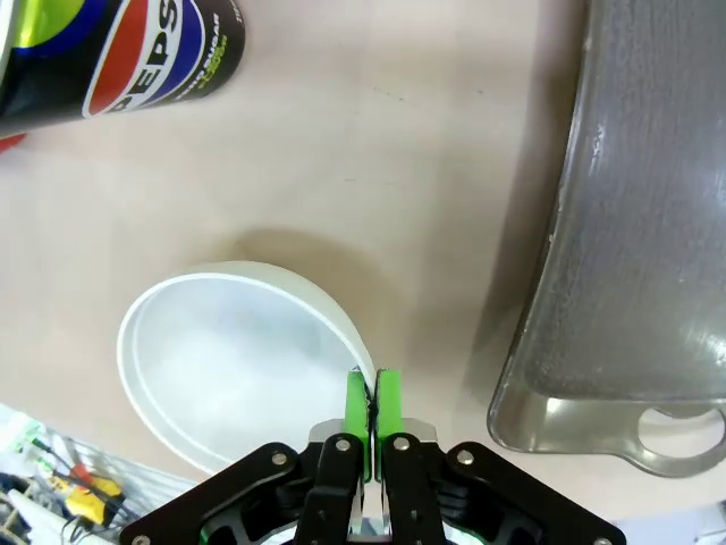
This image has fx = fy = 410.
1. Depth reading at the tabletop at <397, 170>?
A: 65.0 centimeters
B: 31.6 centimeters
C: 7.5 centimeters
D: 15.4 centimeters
D: 15.4 centimeters
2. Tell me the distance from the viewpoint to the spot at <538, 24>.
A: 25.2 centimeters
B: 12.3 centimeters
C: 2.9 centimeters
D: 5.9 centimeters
B: 12.3 centimeters
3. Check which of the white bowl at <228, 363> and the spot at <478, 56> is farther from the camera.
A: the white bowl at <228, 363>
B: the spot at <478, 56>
A: the white bowl at <228, 363>
